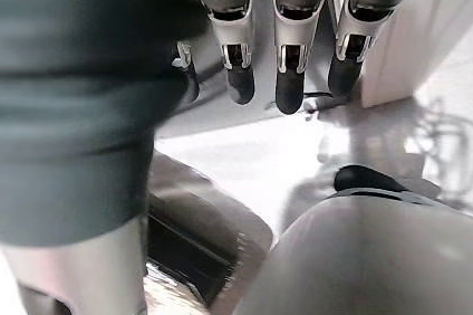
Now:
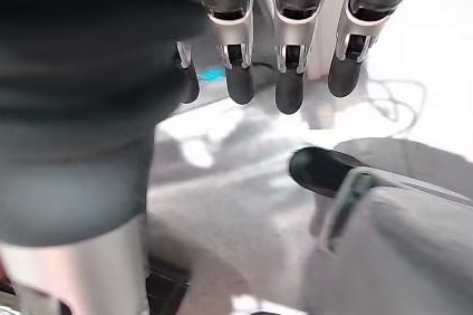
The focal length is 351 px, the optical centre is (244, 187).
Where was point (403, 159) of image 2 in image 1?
[438, 186]
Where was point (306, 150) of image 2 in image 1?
[351, 167]
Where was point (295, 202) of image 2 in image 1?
hidden
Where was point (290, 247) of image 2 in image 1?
hidden
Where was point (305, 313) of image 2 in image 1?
hidden
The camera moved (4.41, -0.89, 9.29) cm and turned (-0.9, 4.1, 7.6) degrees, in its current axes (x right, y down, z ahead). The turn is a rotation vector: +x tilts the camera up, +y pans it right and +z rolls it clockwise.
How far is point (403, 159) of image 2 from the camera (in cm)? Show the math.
Same point in image 1: (438, 186)
Lens distortion: small
With the camera's turn undone = (438, 186) rotated by (0.9, -4.1, -7.6) degrees = (404, 158)
Parallax in x = 404 - 403 = 1 px, too small to triangulate
Depth ≈ 56.4 cm
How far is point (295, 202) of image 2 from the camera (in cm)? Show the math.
Same point in image 1: hidden, so can't triangulate
Depth ≈ 59.5 cm
